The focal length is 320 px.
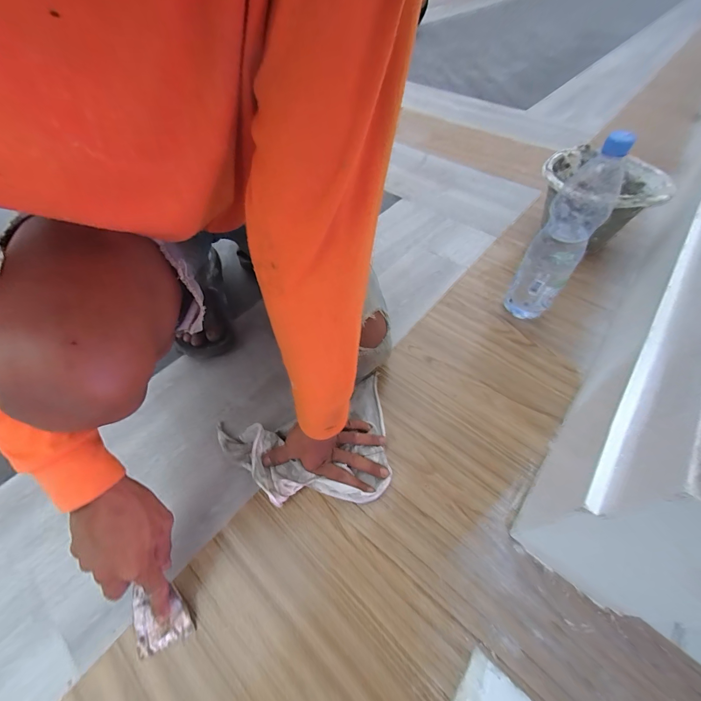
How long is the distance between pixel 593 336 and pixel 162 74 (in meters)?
0.779

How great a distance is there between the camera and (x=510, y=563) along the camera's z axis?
427mm

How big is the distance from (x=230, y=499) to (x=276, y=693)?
0.220 meters

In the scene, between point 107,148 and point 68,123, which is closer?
point 68,123

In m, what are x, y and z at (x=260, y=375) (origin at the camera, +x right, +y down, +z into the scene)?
(-0.168, 0.046, 0.602)

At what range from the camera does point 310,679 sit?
0.365 meters

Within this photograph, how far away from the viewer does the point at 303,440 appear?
0.443 m

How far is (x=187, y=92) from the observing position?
0.195 metres

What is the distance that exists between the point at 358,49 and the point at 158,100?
0.401 feet

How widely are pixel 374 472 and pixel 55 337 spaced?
406 mm

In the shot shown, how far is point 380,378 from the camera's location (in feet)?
1.973

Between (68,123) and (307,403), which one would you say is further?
(307,403)

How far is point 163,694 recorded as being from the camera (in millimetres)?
361

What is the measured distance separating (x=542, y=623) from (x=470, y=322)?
483 millimetres

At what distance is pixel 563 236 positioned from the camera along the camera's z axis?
0.532 meters

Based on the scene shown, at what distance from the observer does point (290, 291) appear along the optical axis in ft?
0.860

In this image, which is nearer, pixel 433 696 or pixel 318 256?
pixel 318 256

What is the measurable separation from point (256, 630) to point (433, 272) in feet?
2.420

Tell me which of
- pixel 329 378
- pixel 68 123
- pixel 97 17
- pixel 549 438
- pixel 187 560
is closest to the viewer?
pixel 97 17

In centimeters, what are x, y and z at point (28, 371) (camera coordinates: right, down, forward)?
(-21.4, 1.4, 21.5)

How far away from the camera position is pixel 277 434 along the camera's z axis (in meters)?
0.518

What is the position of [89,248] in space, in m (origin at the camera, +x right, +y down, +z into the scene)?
(-0.221, -0.087, 0.274)

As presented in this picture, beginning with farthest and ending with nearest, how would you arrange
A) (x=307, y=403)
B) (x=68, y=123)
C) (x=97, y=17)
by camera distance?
(x=307, y=403)
(x=68, y=123)
(x=97, y=17)
